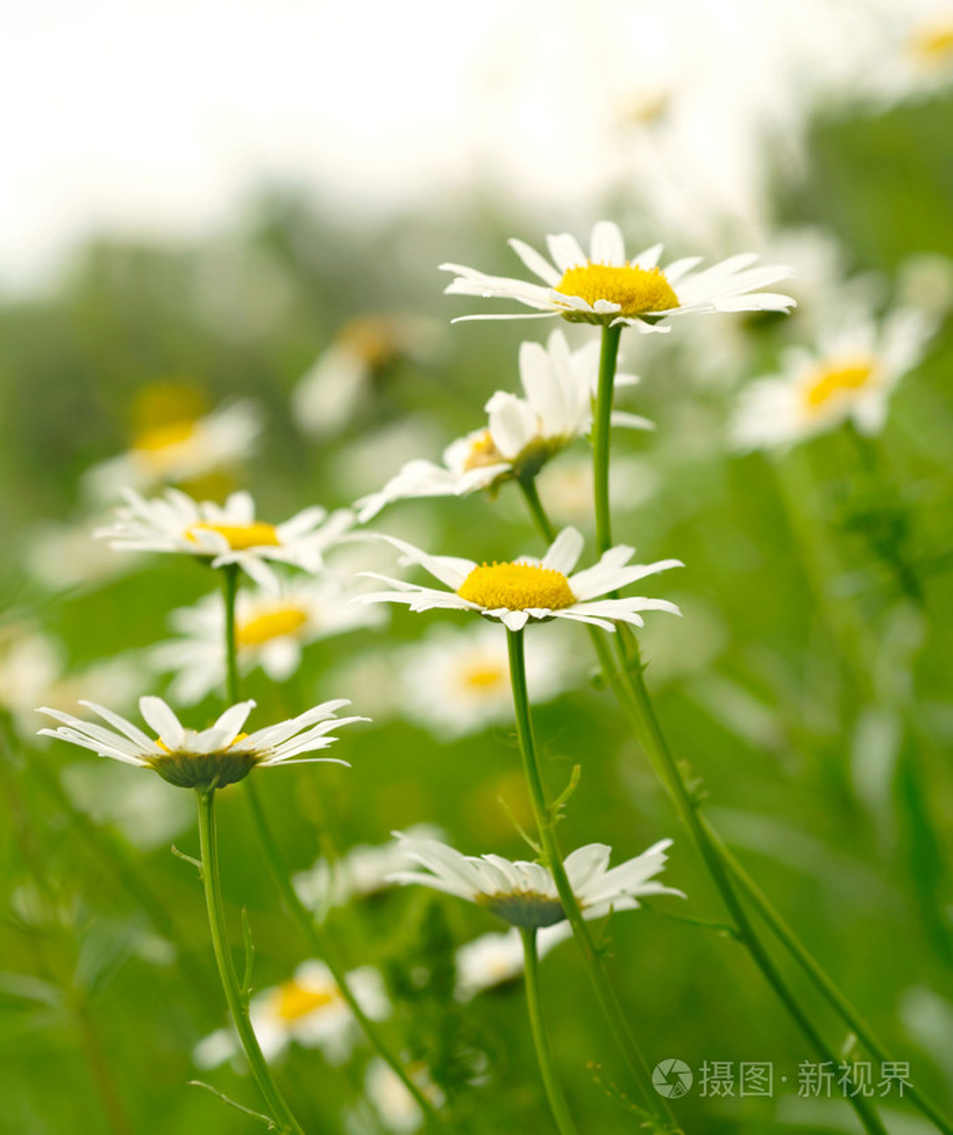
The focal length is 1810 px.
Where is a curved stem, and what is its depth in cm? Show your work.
Pixel: (285, 882)
Edges: (228, 568), (432, 1119)
Apparent size = sqrt((432 - 228)^2 + (1119 - 568)^2) = 588 px
Physical size: about 8.3 cm
Distance = focal length * physical size / apparent size = 1810 * 8.3 / 588 = 25.5 cm
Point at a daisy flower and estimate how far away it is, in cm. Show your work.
Pixel: (625, 283)
Edges: (443, 270), (791, 300)
Apparent size = sqrt((791 - 443)^2 + (300 - 270)^2) = 349 px
Physical size: about 4.8 cm
Distance = focal length * physical size / apparent size = 1810 * 4.8 / 349 = 24.9 cm
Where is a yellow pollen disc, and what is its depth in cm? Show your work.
Pixel: (621, 287)
Edges: (561, 279), (677, 297)
Apparent size = sqrt((677 - 561)^2 + (297 - 279)^2) = 117 px
Physical size: about 1.6 cm
Distance = focal length * physical size / apparent size = 1810 * 1.6 / 117 = 24.8 cm
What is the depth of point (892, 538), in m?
0.337
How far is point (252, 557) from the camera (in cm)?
27.9
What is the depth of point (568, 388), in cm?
26.6
